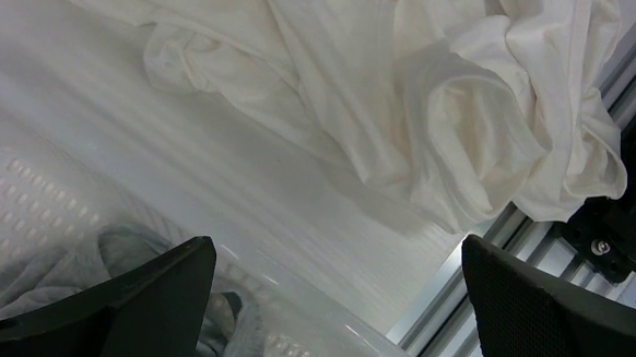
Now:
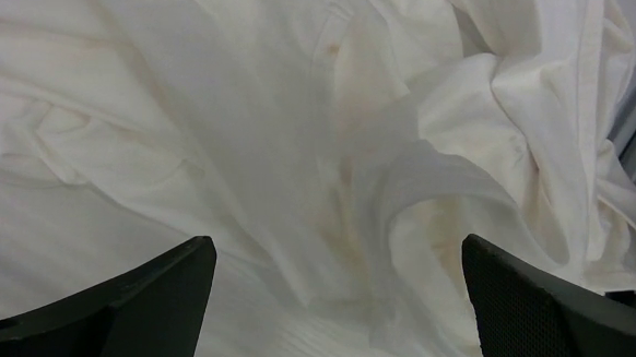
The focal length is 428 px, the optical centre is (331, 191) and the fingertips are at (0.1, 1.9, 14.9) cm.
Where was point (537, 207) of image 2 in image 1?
[534, 122]
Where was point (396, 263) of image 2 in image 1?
[432, 135]
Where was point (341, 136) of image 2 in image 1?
[395, 61]
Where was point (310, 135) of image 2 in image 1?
[375, 59]
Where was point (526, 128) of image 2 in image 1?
[529, 68]
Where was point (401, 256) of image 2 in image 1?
[434, 132]
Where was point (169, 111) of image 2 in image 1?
[278, 40]
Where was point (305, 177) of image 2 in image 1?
[370, 88]
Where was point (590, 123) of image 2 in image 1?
[578, 68]
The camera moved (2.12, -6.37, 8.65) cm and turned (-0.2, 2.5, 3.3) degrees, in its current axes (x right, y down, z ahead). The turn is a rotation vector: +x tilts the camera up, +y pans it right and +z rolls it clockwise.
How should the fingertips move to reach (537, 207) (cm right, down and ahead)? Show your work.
In image 1: (534, 122)
Lens distortion: small
Without the rotation = (534, 122) rotated by (0.2, -2.5, -3.3) degrees = (507, 111)
Disparity in y = 111 - 207 = -96 px
Pixels from centre = 111 - 191 = -80 px
Depth = (focal length * move down - pixels from centre * move ahead) / disparity = (428 * (-6.37) - (-80) * 8.65) / (-96) = (-2726.36 - (-692)) / (-96) = -2034.36 / (-96) = 21.2 cm
Right of the camera = (x - centre x) * depth / focal length = (537 - 331) * 21.2 / 428 = 10.2 cm
Down from the camera = (y - centre y) * depth / focal length = (207 - 191) * 21.2 / 428 = 0.8 cm
From the fingertips = (right, down, depth) - fingertips = (10.2, 0.8, 21.2) - (0.1, 1.9, 14.9) = (10.1, -1.1, 6.3) cm
Between the fingers? no
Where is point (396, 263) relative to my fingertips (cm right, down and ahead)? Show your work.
In image 1: (432, 135)
Lens distortion: small
Without the rotation = (432, 135) rotated by (0.2, -2.5, -3.3) degrees = (409, 129)
Disparity in y = 129 - 263 = -134 px
Pixels from centre = 129 - 191 = -62 px
Depth = (focal length * move down - pixels from centre * move ahead) / disparity = (428 * (-6.37) - (-62) * 8.65) / (-134) = (-2726.36 - (-536.3)) / (-134) = -2190.06 / (-134) = 16.3 cm
Right of the camera = (x - centre x) * depth / focal length = (396 - 331) * 16.3 / 428 = 2.5 cm
Down from the camera = (y - centre y) * depth / focal length = (263 - 191) * 16.3 / 428 = 2.7 cm
From the fingertips = (right, down, depth) - fingertips = (2.5, 2.7, 16.3) - (0.1, 1.9, 14.9) = (2.4, 0.8, 1.4) cm
Between the fingers? maybe
